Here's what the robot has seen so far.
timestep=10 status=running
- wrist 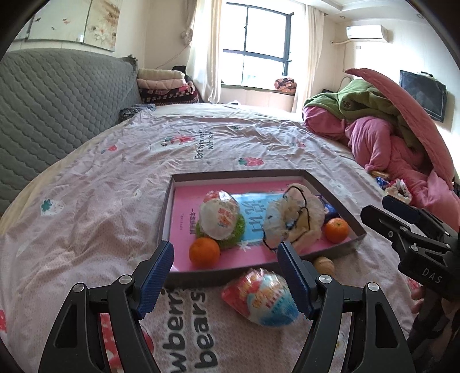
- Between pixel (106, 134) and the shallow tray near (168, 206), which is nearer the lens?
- The shallow tray near (168, 206)
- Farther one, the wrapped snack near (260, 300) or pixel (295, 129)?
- Pixel (295, 129)
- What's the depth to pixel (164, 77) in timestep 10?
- Approx. 56.3 in
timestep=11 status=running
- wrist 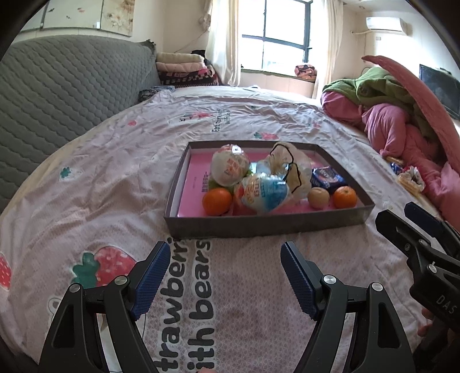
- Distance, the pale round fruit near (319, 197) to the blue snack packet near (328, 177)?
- Approx. 2.7 in
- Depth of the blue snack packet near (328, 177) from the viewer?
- Approx. 10.6 in
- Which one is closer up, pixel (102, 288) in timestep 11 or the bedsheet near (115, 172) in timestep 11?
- Pixel (102, 288) in timestep 11
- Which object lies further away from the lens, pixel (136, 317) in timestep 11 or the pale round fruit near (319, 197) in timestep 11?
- The pale round fruit near (319, 197) in timestep 11
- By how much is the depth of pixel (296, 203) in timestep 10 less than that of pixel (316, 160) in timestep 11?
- 4.6 in
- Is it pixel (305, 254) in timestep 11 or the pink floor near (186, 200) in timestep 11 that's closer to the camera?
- Pixel (305, 254) in timestep 11
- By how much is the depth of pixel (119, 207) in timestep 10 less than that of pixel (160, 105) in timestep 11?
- 17.0 in
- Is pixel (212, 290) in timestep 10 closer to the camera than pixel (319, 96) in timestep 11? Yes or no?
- Yes
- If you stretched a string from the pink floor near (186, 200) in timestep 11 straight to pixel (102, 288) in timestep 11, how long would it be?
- Approx. 7.7 in
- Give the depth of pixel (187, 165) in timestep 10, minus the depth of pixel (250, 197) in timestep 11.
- 9.7 in
